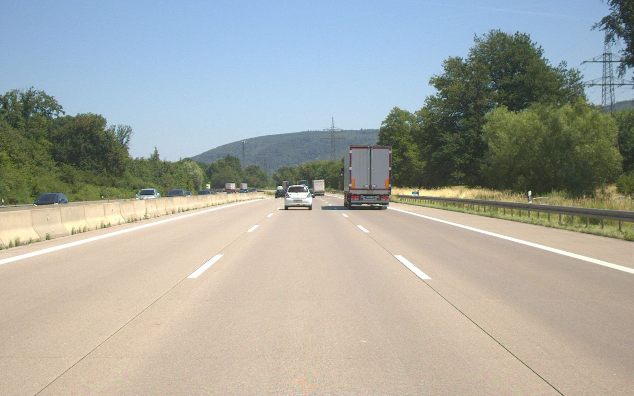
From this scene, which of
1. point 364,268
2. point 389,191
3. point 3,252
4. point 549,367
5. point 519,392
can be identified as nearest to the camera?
point 519,392

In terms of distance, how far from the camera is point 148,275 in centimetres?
1846

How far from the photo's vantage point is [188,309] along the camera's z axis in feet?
44.8

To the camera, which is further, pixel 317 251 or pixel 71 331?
pixel 317 251

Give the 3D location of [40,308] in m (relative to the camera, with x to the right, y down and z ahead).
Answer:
(-3.30, 1.36, 13.60)

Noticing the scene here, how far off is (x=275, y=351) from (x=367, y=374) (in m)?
1.44

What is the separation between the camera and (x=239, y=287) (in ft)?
54.0

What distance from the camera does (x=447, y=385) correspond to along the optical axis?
858 centimetres

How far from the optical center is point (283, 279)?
58.8ft

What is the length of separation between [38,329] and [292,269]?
847 centimetres

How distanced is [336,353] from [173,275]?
8.81 m

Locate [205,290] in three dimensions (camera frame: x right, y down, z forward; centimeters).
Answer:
(-154, 135, 1583)

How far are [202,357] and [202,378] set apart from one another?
110cm

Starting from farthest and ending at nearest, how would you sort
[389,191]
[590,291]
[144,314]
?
[389,191] > [590,291] > [144,314]

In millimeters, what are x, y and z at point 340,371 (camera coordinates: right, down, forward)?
(207, 1415, 9097)

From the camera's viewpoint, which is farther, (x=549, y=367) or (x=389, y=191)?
(x=389, y=191)

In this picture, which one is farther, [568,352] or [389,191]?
[389,191]

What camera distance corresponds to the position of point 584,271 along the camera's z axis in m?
19.7

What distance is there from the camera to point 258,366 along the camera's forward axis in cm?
942

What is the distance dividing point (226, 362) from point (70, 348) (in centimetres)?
163

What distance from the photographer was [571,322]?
40.9 feet

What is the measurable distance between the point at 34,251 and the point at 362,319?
552 inches

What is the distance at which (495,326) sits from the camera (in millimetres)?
12102
